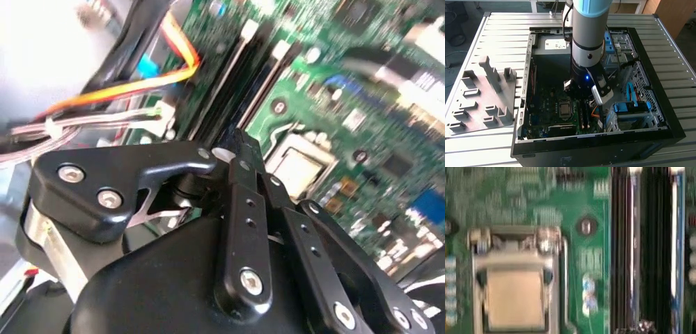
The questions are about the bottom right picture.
Determine whether the square processor socket at x=515, y=292 is narrower than 2 cm. (Y/N)
N.
Can you tell how far the square processor socket at x=515, y=292 is from the camera? Reply in plain English.
The square processor socket at x=515, y=292 sits 19.6 cm from the camera.
